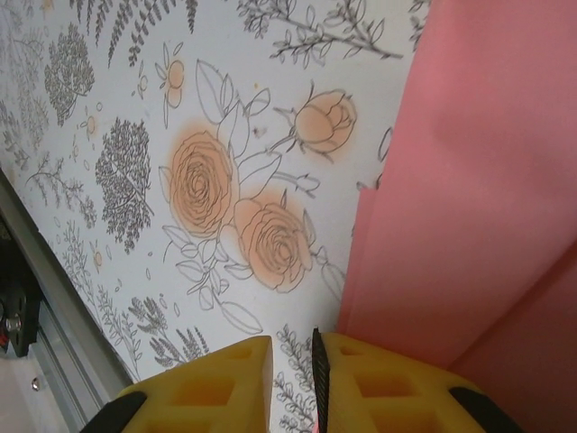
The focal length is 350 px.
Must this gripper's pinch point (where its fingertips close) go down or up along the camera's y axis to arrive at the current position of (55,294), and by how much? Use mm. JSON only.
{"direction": "down", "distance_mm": 21}

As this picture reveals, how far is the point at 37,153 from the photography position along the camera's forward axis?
0.25 meters

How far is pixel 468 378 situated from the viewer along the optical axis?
0.07 meters

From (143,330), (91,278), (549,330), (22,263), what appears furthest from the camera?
(22,263)

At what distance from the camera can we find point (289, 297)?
106 mm

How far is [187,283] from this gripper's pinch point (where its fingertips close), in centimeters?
6.3

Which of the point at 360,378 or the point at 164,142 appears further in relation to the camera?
the point at 164,142

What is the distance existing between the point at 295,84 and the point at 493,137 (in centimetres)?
5.4

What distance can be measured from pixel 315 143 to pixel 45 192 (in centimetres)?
23.0

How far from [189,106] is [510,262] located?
11.3 centimetres

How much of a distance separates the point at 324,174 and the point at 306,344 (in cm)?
4.9

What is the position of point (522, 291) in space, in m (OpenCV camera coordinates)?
(0.044, 0.014, 0.067)

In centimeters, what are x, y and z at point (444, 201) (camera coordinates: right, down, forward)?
(3.2, -0.3, 7.4)

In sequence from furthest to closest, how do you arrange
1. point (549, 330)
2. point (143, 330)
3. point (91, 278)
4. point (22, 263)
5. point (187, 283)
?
point (22, 263) → point (91, 278) → point (143, 330) → point (187, 283) → point (549, 330)

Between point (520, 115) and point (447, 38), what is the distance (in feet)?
0.07

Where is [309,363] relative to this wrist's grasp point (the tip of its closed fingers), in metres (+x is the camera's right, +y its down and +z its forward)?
(0.004, 0.007, 0.010)

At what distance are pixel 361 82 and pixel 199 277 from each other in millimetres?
90

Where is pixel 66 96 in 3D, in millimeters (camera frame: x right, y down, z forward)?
(-133, -71, 206)

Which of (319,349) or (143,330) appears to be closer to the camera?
(319,349)

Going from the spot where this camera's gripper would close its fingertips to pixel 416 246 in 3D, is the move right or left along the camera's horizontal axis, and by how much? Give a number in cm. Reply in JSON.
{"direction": "right", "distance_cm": 2.7}

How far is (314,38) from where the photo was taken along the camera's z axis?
0.307 ft

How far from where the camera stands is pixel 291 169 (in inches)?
4.00

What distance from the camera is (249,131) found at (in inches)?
4.38

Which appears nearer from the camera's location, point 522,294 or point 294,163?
point 522,294

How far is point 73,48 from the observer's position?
0.638 ft

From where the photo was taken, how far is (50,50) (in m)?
0.22

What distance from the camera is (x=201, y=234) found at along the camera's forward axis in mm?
131
